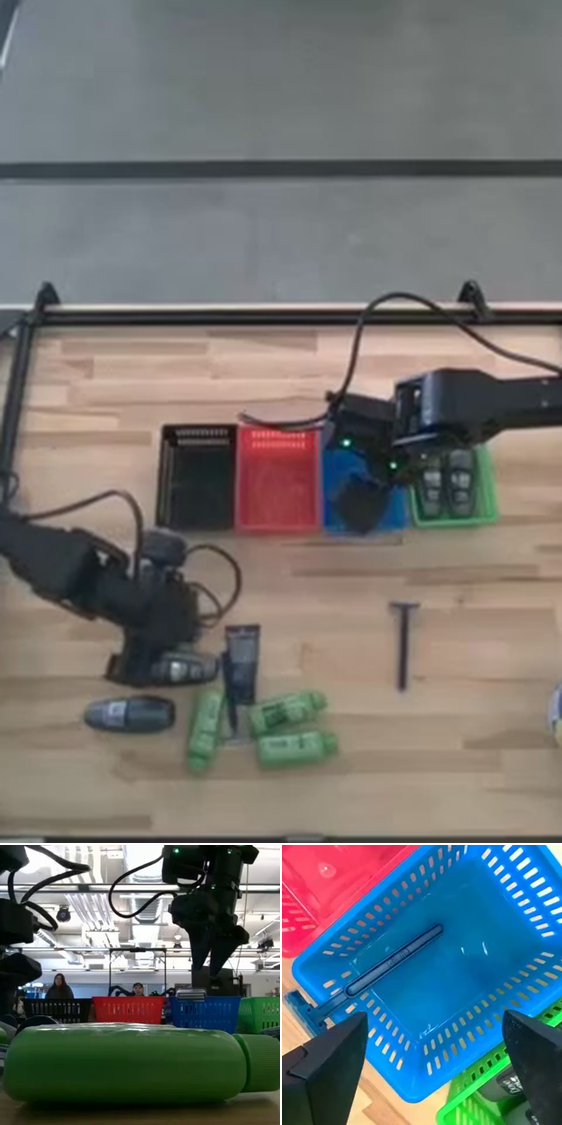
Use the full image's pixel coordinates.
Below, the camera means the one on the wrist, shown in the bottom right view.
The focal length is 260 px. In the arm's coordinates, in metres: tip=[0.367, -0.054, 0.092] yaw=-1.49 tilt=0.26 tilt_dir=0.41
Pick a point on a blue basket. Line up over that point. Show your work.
Blue basket: at (539, 934)
Spot straight below the gripper: (441, 991)
Error right in the image ≈ 0.071 m
Error up in the image ≈ 0.044 m
Image right, in the arm's axes = (cos(yaw), sin(yaw)) = (cos(-1.49), sin(-1.49)) = (0.081, -0.997)
Image up, in the arm's axes = (-sin(yaw), cos(yaw)) = (0.997, 0.081)
Move = error right · image right + error up · image up = 0.071 · (0.081, -0.997) + 0.044 · (0.997, 0.081) = (0.050, -0.067) m
Target = tip + move = (0.367, -0.054) + (0.050, -0.067) = (0.417, -0.121) m
Distance to move = √(0.050² + (-0.067)²) = 0.084 m
Lined up before the move (within 0.02 m)? 0.084 ≥ 0.02, so no
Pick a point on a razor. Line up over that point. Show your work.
Razor: at (394, 962)
Spot straight below the gripper: (441, 991)
Error right in the image ≈ -0.031 m
Error up in the image ≈ 0.024 m
Image right, in the arm's axes = (cos(yaw), sin(yaw)) = (cos(-1.49), sin(-1.49)) = (0.081, -0.997)
Image up, in the arm's axes = (-sin(yaw), cos(yaw)) = (0.997, 0.081)
Move = error right · image right + error up · image up = -0.031 · (0.081, -0.997) + 0.024 · (0.997, 0.081) = (0.021, 0.033) m
Target = tip + move = (0.367, -0.054) + (0.021, 0.033) = (0.388, -0.021) m
Distance to move = √(0.021² + 0.033²) = 0.039 m
Lined up before the move (within 0.02 m)? 0.039 ≥ 0.02, so no
